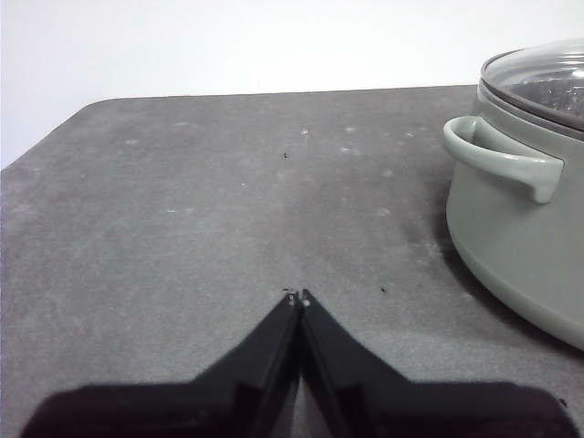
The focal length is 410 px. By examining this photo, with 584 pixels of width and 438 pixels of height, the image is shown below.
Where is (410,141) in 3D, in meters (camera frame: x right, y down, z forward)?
(0.145, -0.101, 0.539)

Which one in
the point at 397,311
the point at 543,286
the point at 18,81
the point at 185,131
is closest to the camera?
the point at 543,286

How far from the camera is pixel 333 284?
312 mm

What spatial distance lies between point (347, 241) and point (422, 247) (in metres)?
0.063

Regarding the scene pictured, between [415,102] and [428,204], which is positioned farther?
[415,102]

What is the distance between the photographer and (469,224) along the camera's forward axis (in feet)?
0.921

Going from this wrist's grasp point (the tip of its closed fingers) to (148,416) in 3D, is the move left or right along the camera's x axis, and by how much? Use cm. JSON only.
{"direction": "left", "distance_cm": 1.9}

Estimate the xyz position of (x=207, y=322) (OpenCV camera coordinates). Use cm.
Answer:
(-6.2, 7.1, 28.4)

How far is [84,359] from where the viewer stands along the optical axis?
0.857 feet

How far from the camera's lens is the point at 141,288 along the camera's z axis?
0.314m

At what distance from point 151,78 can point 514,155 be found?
664mm

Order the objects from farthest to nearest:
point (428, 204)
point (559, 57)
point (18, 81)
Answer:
point (18, 81), point (428, 204), point (559, 57)

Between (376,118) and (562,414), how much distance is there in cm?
60.0

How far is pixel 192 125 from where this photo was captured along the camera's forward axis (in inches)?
24.43

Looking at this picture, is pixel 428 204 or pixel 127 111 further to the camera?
pixel 127 111

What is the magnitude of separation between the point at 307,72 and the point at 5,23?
50.1 cm

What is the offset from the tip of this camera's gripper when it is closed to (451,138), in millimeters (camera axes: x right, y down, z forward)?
(85, -72, 99)

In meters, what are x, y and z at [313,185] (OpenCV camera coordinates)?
(0.016, -0.037, 0.448)

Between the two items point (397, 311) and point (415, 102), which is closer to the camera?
point (397, 311)

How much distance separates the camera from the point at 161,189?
0.450 metres

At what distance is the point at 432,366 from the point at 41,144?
57.8cm

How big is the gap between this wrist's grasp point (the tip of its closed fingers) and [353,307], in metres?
0.167

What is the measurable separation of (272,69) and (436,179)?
419 mm

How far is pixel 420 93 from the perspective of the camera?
2.352ft

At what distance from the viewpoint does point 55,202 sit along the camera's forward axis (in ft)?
1.419

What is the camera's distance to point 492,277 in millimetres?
265

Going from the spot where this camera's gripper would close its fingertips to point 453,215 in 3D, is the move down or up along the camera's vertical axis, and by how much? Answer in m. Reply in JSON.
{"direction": "up", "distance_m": 0.030}
